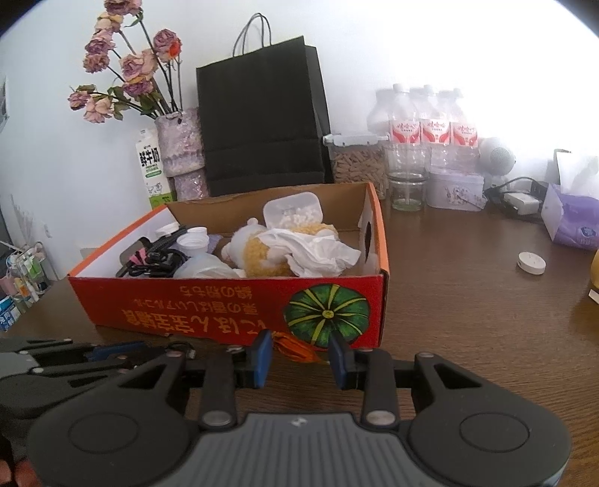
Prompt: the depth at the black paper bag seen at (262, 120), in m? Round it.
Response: Seen from the camera, the black paper bag seen at (262, 120) lies at a depth of 0.47 meters.

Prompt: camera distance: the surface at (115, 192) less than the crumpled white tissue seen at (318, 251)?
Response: No

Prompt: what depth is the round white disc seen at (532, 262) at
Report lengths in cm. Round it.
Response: The round white disc seen at (532, 262) lies at roughly 25 centimeters from the camera.

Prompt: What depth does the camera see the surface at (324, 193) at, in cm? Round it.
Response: In camera coordinates, the surface at (324, 193) has a depth of 37 centimeters.

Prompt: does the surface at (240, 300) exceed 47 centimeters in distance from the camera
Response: No

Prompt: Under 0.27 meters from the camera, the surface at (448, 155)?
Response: No

